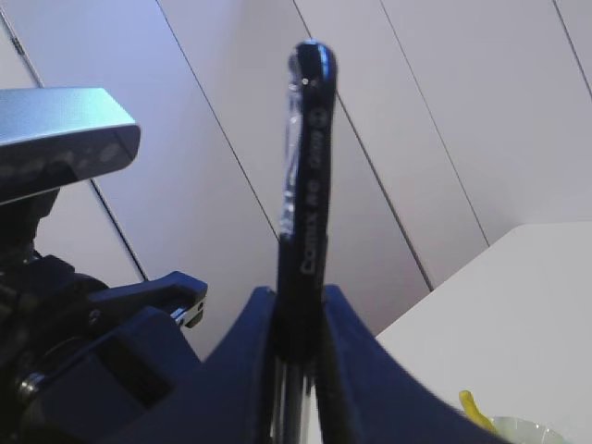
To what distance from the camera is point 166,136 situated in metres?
1.368

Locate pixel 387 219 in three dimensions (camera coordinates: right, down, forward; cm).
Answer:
(32.3, 5.6, 163.3)

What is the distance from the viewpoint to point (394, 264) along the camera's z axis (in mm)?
1635

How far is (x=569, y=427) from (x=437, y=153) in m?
0.911

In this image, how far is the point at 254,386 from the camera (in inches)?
2.93

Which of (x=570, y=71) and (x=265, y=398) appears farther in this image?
(x=570, y=71)

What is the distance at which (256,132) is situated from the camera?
4.850 ft

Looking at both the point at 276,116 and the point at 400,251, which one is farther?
the point at 400,251

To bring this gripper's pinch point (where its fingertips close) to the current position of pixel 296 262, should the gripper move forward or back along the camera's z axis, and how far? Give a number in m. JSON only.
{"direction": "back", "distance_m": 0.023}

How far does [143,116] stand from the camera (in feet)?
4.409

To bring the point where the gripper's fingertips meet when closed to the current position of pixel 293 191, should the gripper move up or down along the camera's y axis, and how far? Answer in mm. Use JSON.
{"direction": "up", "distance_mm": 28}

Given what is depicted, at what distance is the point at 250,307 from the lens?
0.335 ft

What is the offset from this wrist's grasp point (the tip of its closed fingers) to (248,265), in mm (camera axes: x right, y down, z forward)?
(-156, 169, 1329)

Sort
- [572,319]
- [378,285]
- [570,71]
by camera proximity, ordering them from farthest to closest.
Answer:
1. [378,285]
2. [570,71]
3. [572,319]

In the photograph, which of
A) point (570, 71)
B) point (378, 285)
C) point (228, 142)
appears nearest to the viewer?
point (570, 71)

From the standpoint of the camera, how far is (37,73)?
48.99 inches

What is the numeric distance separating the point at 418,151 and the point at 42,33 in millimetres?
1122

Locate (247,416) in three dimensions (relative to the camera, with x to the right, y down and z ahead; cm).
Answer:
(-0.7, 3.0, 6.5)

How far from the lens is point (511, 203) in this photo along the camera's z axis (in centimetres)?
121.1

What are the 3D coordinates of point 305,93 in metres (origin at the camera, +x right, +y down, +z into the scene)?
(0.002, -0.022, 0.089)

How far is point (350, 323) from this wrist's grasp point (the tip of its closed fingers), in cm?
2.9

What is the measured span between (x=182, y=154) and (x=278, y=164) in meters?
0.311

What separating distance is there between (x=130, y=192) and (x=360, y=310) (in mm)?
849

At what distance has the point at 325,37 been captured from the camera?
1.501 m

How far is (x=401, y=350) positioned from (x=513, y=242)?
441 millimetres

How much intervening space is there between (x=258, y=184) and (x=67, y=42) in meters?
0.673
